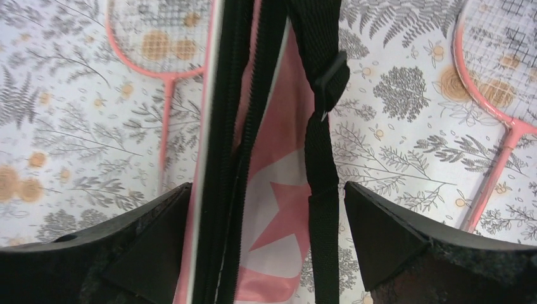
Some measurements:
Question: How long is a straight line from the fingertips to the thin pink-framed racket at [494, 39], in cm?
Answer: Distance is 31.9 cm.

